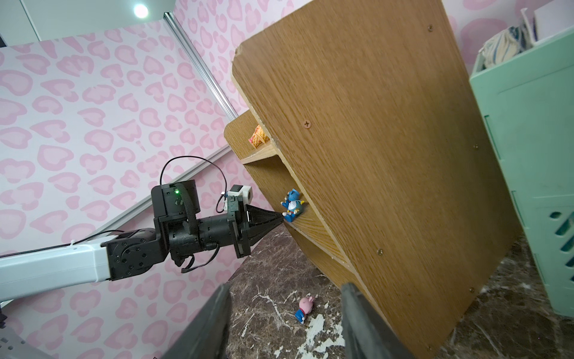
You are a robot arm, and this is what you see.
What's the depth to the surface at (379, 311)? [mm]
209 millimetres
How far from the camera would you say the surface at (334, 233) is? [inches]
7.3 inches
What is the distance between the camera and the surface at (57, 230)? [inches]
22.2 inches
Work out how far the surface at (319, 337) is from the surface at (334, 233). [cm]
29.0 centimetres
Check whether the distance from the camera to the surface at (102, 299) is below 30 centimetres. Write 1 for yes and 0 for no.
0
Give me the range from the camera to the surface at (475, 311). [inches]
10.5 inches
